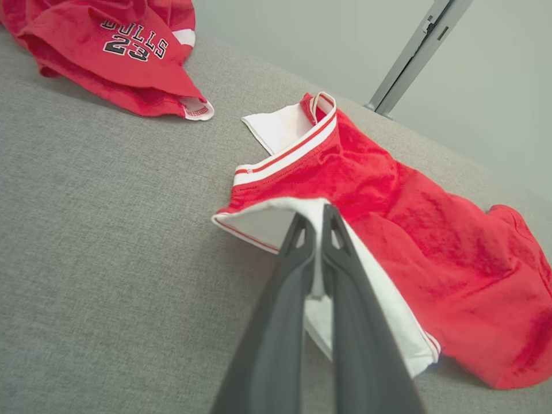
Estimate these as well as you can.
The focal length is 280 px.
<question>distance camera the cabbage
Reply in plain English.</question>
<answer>I can't tell, because I don't see any cabbage.</answer>
